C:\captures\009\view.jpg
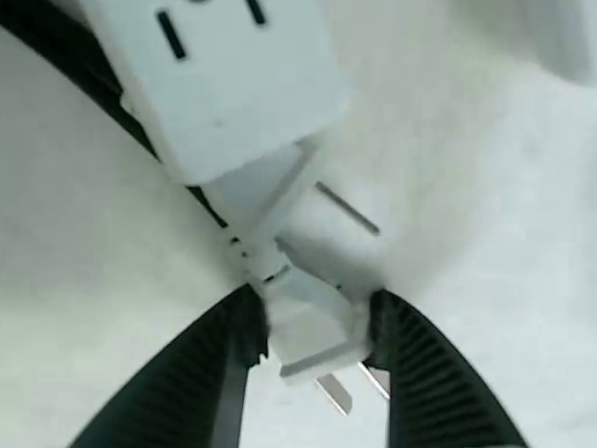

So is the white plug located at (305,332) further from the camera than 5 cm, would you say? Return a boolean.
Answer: true
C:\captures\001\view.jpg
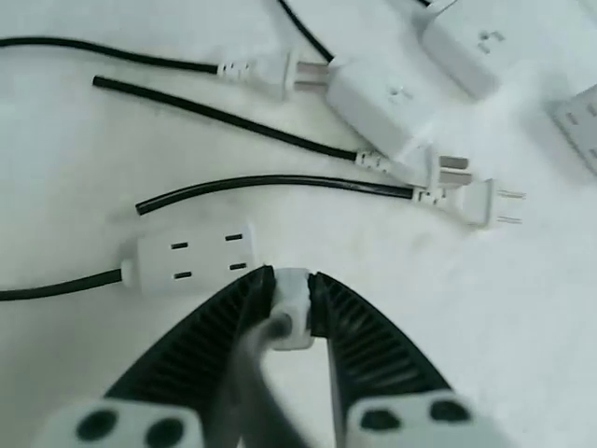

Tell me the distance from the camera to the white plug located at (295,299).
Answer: 12.2 cm from the camera.
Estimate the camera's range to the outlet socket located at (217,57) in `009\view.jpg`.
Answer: It's about 6.8 cm away.
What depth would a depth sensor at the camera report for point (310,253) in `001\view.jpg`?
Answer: 19.0 cm, roughly.
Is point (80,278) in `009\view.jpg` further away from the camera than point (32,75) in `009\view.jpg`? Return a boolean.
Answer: true
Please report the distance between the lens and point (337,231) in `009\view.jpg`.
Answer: Looks like 10.8 cm.
